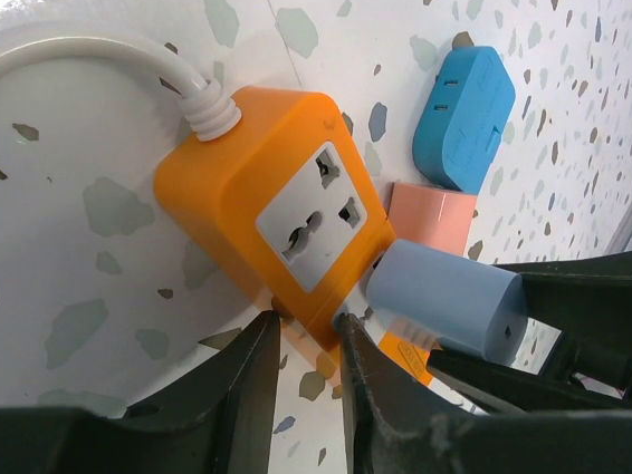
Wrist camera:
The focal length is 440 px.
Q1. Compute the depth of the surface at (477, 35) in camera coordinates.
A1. 21.8 centimeters

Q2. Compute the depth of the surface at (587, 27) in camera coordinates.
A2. 32.2 centimeters

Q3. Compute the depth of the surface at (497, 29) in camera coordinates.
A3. 23.0 centimeters

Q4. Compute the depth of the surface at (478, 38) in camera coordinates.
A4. 22.0 centimeters

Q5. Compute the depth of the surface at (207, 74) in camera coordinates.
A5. 12.5 centimeters

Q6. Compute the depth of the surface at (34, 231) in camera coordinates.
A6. 10.5 centimeters

